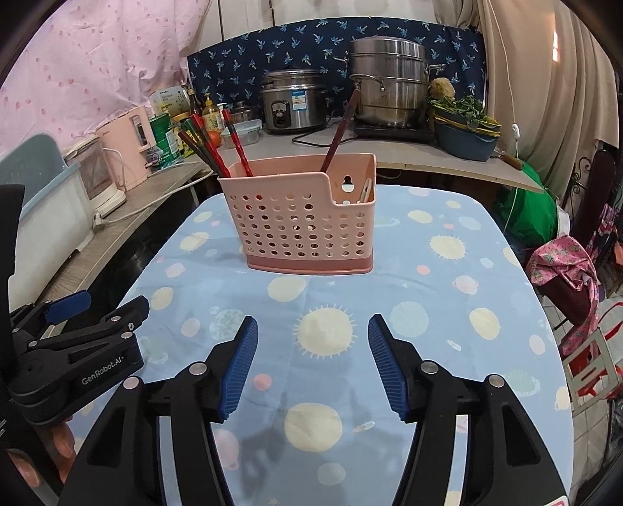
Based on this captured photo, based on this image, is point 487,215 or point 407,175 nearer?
point 487,215

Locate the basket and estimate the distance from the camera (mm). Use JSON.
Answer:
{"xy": [300, 217], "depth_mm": 277}

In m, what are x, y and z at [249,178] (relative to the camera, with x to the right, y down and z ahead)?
(-0.070, -0.092, 0.250)

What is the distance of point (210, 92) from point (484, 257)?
137.2 cm

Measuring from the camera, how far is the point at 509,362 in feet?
0.628

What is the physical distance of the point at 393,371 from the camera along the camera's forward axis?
7.9 cm

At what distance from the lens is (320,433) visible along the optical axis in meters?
0.181

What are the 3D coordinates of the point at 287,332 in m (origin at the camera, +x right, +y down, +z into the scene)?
(-0.030, 0.081, 0.270)

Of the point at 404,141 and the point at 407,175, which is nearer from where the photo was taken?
the point at 407,175

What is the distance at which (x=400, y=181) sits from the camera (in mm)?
640

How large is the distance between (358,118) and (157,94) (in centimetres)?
91.5

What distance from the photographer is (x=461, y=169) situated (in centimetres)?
53.2

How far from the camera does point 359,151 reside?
2.037 ft

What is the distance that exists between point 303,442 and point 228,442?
0.074 m

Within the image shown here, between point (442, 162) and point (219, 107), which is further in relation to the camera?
point (219, 107)

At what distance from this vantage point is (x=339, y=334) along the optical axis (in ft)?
0.853

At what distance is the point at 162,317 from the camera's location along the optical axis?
0.980ft

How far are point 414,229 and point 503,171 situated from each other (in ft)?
1.649
